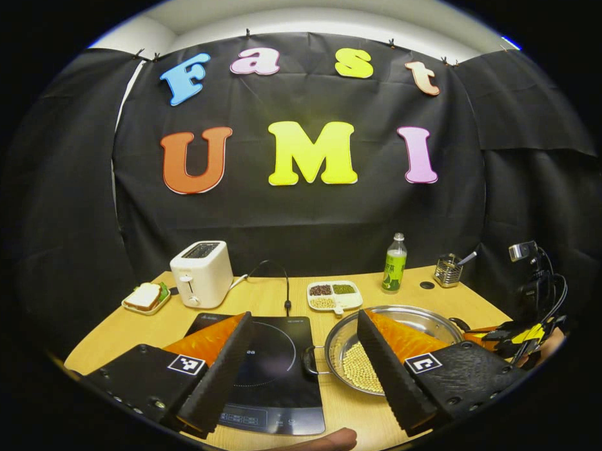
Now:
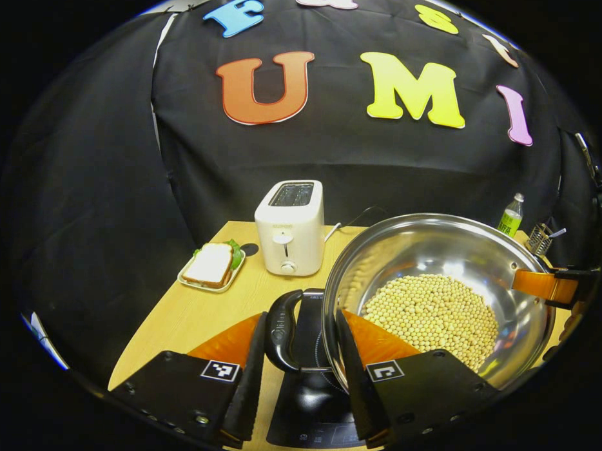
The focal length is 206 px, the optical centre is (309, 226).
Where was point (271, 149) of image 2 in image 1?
[196, 214]
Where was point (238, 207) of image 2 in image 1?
hidden
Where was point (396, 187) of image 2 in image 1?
[296, 242]
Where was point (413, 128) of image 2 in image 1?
[309, 190]
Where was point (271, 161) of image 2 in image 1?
[197, 225]
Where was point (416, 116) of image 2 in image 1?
[310, 179]
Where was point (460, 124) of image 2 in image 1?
[352, 179]
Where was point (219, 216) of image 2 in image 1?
[159, 268]
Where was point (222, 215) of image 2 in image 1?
[161, 267]
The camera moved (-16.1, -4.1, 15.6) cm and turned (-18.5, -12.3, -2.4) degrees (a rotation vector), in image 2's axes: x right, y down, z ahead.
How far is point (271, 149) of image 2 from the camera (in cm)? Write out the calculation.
Match in image 1: (196, 214)
Lens distortion: too large to triangulate
Estimated depth ≈ 59.2 cm
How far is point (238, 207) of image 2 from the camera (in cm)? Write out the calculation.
Match in image 1: hidden, so can't triangulate
Estimated depth ≈ 68.7 cm
